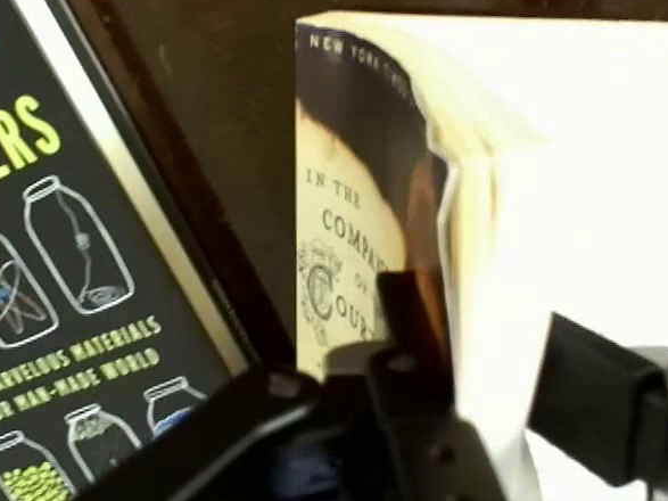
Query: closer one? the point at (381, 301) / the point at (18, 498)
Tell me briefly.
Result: The point at (381, 301) sits closer.
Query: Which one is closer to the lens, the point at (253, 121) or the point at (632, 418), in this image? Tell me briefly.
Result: Going with the point at (632, 418).
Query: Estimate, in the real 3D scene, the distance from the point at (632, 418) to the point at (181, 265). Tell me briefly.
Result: approx 18.9 centimeters
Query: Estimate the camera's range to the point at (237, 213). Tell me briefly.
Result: Around 27.7 centimeters.
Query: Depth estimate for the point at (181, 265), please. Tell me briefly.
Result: Around 27.3 centimeters.
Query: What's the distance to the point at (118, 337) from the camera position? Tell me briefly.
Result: I'd say 27.6 centimeters.
